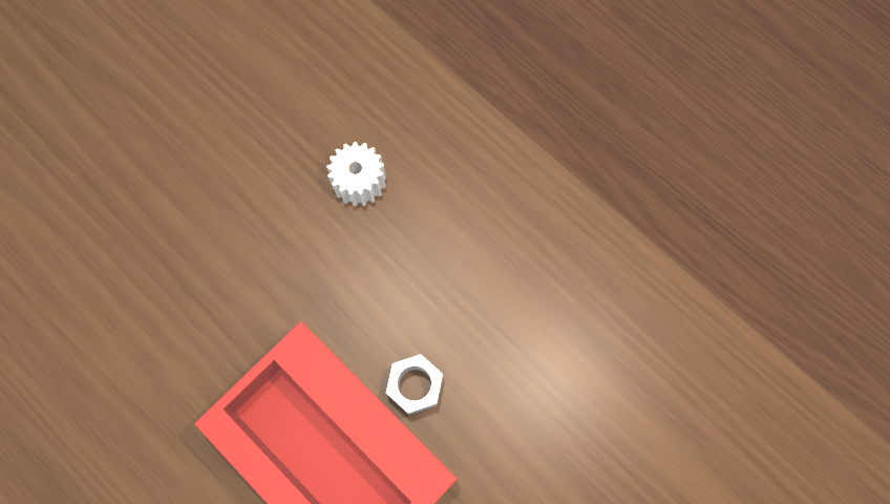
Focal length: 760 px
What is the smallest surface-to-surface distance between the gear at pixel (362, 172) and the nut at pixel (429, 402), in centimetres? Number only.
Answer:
11.1
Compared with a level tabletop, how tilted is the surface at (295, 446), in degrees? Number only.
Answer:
0
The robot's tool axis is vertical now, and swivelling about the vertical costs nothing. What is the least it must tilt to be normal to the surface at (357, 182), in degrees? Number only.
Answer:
0
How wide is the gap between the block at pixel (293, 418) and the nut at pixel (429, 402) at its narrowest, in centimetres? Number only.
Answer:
0.6
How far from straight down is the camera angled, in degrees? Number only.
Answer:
16
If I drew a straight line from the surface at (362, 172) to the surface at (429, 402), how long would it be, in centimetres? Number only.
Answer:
15.5
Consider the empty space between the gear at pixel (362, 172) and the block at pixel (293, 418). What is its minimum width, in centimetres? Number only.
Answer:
8.9
